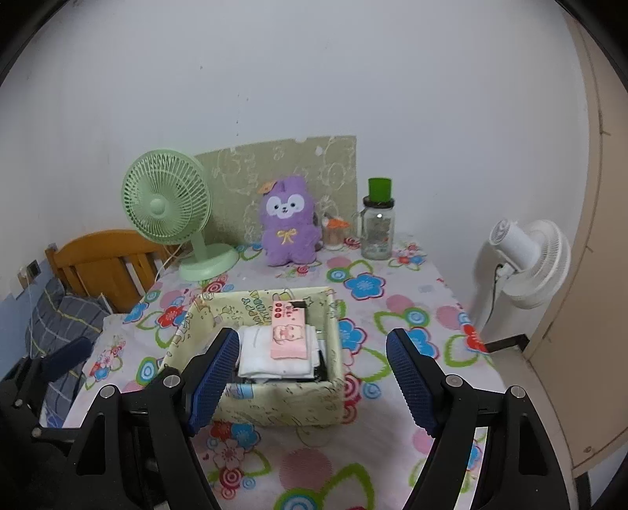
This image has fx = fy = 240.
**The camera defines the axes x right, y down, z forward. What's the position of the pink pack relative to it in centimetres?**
(-2.8, 5.8, 28.5)

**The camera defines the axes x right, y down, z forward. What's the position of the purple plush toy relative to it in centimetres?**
(-4.8, -7.4, 54.2)

